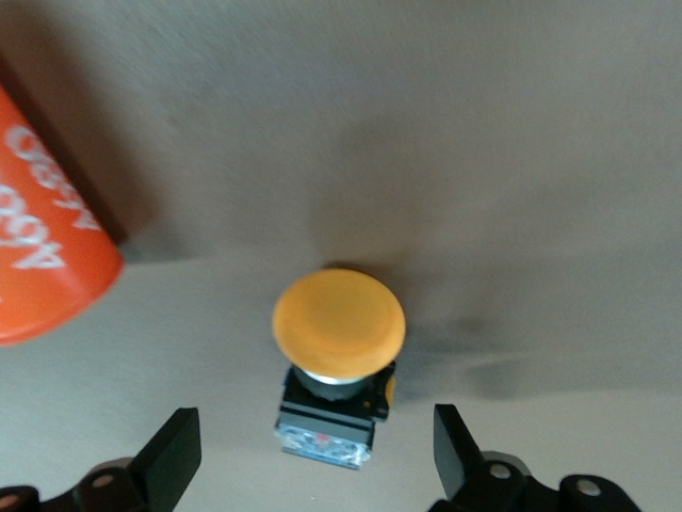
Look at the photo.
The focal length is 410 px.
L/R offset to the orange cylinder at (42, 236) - Left 7.3 cm.
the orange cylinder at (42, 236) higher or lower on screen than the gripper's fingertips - Higher.
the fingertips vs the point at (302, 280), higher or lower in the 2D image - Lower.
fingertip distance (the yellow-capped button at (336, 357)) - 6.4 cm.
